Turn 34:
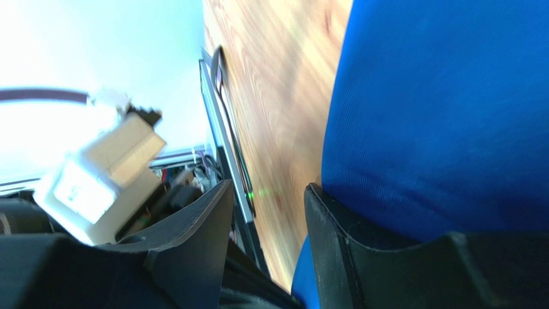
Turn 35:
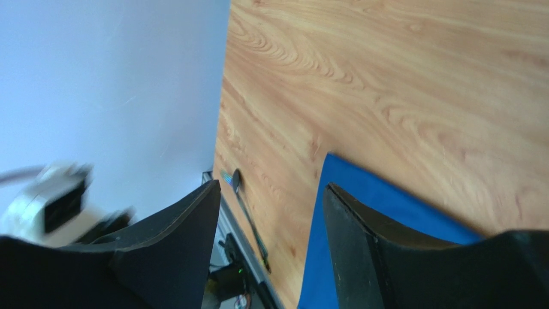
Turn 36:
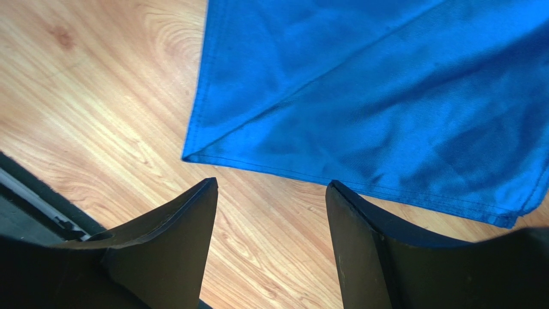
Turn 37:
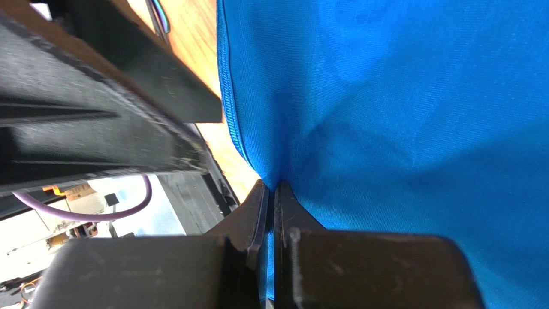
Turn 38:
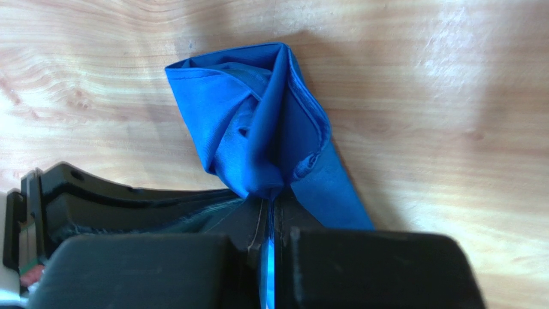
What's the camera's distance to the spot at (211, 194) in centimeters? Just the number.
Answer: 19.1
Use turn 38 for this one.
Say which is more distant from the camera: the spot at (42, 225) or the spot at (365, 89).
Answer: spot at (365, 89)
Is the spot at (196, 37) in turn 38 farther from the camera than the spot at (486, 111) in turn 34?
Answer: yes
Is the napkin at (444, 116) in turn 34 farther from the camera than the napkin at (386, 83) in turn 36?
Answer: no
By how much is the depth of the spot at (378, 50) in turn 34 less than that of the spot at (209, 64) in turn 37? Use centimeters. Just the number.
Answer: 11.6
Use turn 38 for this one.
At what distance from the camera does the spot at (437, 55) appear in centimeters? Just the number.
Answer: 12.7
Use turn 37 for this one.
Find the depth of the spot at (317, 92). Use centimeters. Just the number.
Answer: 12.5
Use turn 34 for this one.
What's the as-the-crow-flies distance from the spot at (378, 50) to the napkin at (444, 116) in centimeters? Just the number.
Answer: 3.0
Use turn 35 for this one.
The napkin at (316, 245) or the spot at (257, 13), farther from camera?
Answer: spot at (257, 13)
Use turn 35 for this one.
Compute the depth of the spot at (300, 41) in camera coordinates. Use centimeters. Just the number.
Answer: 34.6
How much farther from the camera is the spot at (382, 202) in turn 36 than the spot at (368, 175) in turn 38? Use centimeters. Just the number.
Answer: 3.5
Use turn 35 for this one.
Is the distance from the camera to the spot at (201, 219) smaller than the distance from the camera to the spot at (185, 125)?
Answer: yes
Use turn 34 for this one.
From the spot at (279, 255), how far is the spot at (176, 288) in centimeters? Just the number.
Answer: 19.4
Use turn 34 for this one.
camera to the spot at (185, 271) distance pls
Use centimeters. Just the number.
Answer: 7.0
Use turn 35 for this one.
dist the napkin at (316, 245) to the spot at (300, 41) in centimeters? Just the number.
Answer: 26.3
